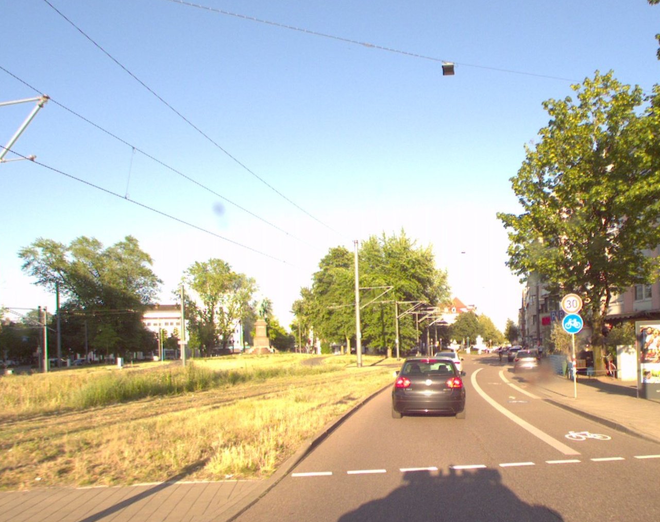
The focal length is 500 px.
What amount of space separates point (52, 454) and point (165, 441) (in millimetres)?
1661

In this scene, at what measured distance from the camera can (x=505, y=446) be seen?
7488 millimetres

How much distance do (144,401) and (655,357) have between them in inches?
656

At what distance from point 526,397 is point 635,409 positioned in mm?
5211

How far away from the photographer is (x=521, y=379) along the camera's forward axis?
24722mm

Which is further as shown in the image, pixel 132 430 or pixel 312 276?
pixel 312 276

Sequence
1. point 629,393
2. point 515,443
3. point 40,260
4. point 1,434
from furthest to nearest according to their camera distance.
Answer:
point 40,260 → point 629,393 → point 1,434 → point 515,443

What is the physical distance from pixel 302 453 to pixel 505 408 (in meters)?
7.56

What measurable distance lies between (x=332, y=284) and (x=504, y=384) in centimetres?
5070

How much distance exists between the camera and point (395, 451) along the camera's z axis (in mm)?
7382

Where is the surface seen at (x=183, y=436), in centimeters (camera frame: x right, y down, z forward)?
(-256, 313, 918)

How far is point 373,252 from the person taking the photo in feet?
203

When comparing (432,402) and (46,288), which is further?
(46,288)

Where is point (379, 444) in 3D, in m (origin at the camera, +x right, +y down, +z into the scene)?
(0.87, 3.07, 8.12)

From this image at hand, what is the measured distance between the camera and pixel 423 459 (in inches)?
268

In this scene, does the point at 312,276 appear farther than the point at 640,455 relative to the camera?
Yes

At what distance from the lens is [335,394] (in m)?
17.0

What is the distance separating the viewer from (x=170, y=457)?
24.1ft

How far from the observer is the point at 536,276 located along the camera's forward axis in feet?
81.5

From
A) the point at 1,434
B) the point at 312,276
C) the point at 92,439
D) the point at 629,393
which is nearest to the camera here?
the point at 92,439

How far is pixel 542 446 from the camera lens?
7280mm

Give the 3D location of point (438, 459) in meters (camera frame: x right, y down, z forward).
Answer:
(1.59, 2.82, 6.79)

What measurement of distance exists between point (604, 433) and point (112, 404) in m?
14.7
